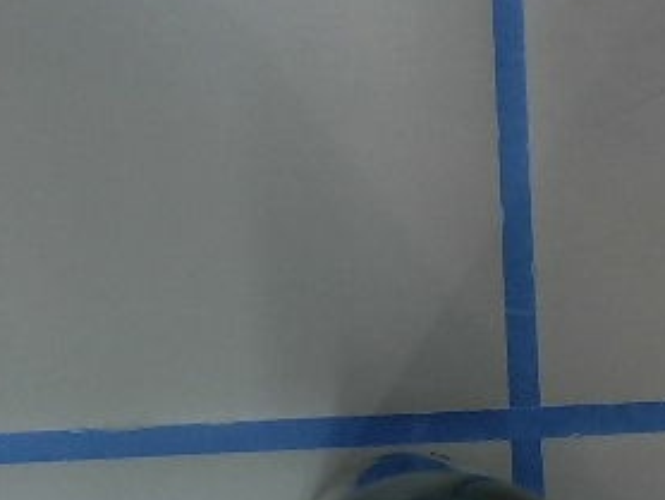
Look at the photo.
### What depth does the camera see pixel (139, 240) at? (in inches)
roughly 14.0 inches

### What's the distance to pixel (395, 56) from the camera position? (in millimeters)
roughly 362 millimeters

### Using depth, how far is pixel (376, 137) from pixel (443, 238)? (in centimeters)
roughly 3.9 centimeters

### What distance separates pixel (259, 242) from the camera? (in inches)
roughly 14.0 inches

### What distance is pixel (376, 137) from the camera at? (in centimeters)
roughly 35.9 centimeters

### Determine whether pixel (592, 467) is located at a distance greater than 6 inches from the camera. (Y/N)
Y

